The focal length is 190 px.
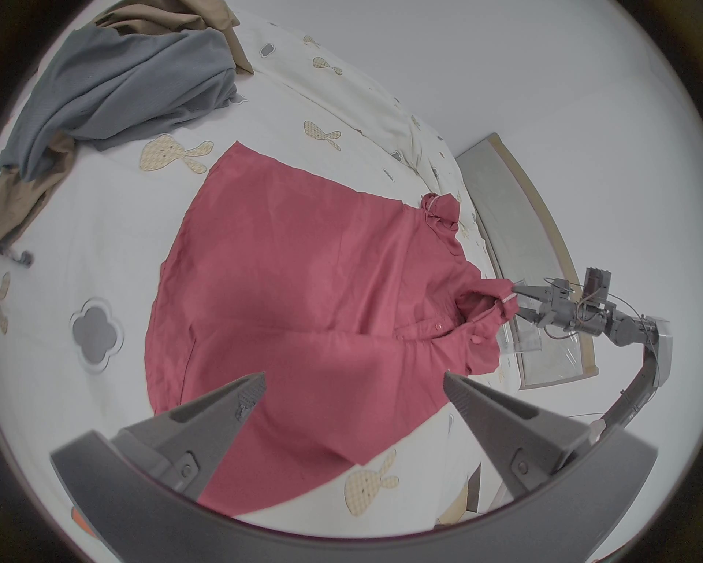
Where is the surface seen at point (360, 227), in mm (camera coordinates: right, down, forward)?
(12, -72, 242)

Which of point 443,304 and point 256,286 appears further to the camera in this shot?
point 443,304

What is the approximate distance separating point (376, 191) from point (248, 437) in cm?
38.2

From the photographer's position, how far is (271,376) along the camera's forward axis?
129mm

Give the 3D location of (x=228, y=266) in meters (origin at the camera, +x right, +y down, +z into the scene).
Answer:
(-0.100, -0.013, 0.138)

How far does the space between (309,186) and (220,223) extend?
0.12 meters

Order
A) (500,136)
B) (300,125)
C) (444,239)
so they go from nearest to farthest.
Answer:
1. (300,125)
2. (444,239)
3. (500,136)

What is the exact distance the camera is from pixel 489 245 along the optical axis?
93.8cm

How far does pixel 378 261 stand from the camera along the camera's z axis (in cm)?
24.2

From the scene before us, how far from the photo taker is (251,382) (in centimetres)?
7.8

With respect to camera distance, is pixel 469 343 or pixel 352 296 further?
pixel 469 343

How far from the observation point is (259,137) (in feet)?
0.67

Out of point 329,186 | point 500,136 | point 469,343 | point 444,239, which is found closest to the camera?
point 329,186

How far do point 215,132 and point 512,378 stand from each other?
44.24 inches

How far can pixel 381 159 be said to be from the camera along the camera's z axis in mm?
419

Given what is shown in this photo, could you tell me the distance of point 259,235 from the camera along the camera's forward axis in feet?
0.53

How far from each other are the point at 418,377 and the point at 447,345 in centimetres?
9.0

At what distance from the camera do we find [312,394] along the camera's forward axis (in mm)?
132

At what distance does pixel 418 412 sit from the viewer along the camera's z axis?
0.606 feet

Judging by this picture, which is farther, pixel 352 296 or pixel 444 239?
pixel 444 239

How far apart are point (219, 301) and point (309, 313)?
77 mm

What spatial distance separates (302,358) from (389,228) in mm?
213

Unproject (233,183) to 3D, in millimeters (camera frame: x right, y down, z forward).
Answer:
(-117, -97, 155)
